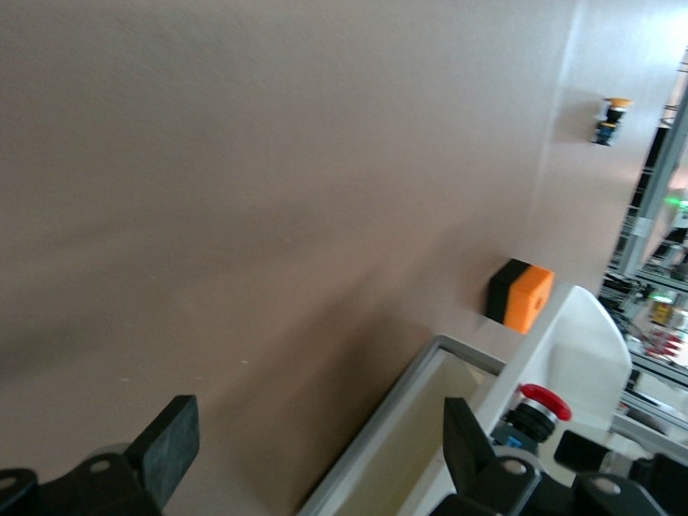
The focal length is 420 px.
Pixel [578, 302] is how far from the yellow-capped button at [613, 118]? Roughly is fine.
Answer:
Just about 54cm.
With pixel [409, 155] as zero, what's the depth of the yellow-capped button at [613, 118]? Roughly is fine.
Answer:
36cm more distance.
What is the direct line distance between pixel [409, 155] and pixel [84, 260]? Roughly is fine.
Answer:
Roughly 26cm in a straight line.
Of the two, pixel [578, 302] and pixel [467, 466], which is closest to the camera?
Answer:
Pixel [467, 466].
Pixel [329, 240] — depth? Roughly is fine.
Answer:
It's roughly 33cm from the lens.
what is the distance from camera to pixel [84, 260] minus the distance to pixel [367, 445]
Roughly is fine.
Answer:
I'd say -26cm.
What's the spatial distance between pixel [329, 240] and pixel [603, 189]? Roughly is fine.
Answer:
Approximately 86cm.
